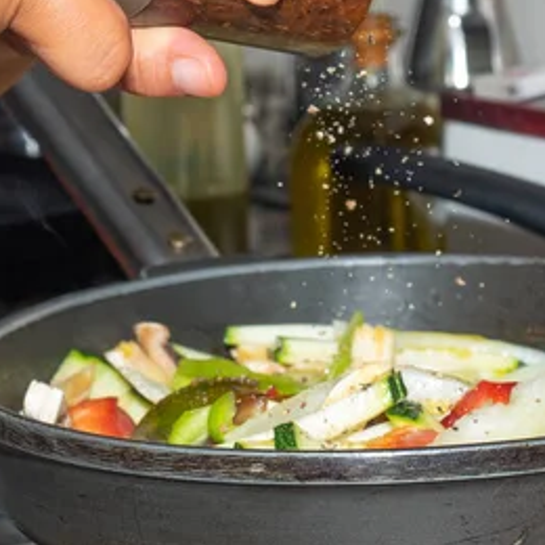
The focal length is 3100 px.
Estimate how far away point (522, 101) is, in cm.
150.3
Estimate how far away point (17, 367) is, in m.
1.127
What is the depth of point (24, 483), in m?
1.015
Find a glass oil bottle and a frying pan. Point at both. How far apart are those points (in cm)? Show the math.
Glass oil bottle: pixel (353, 126), depth ≈ 149.3 cm
Frying pan: pixel (374, 493), depth ≈ 95.9 cm
Gap in the image plane ≈ 11.8 cm
Depth gap = 149.3 − 95.9 = 53.4 cm
Total distance = √(gap in the image plane² + depth gap²) = √(11.8² + 53.4²) = 54.7 cm
